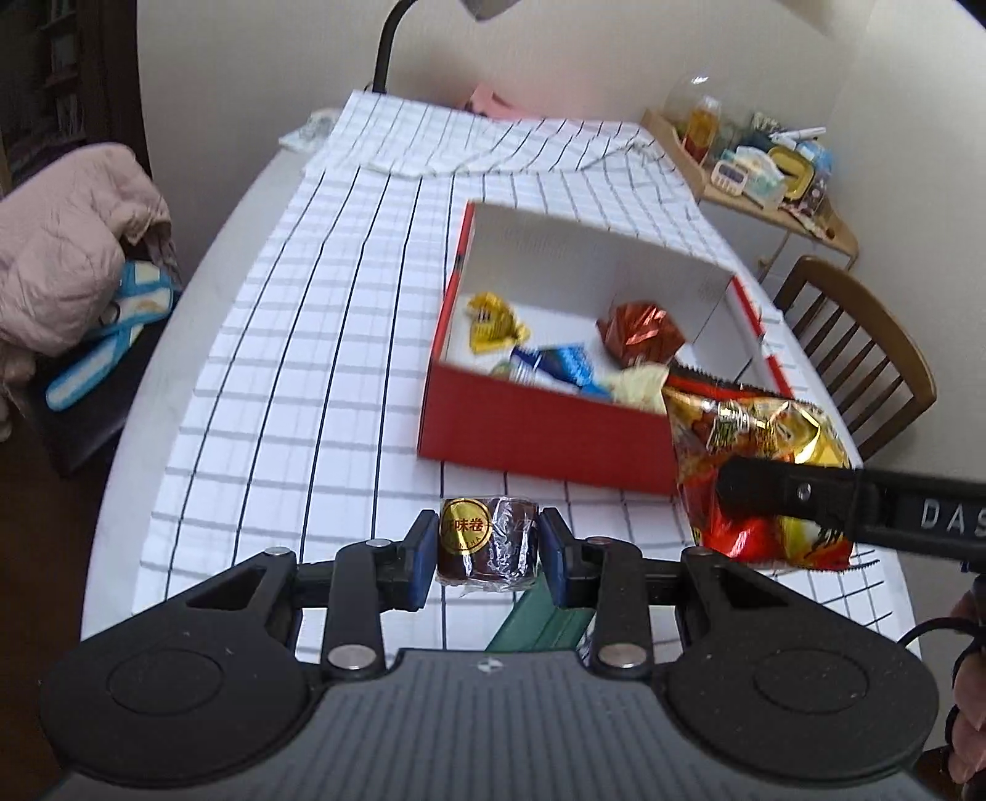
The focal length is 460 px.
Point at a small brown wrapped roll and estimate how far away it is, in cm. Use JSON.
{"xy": [487, 543], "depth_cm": 14.2}
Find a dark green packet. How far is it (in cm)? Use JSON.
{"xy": [536, 616], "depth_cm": 27.1}
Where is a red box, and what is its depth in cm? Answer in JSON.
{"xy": [543, 431], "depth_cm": 29.8}
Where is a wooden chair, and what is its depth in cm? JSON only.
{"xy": [863, 357], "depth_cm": 80.0}
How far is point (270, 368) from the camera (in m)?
0.37
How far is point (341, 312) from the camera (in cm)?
42.6
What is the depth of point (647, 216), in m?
0.71
